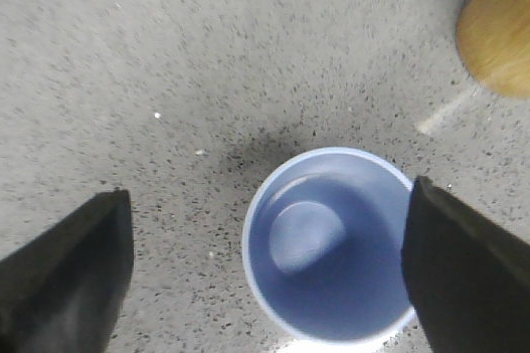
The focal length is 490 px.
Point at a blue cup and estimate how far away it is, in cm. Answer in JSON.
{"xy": [326, 216], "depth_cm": 30.3}
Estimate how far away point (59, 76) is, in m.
0.317
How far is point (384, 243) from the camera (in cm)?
25.7
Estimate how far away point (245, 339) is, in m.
0.284
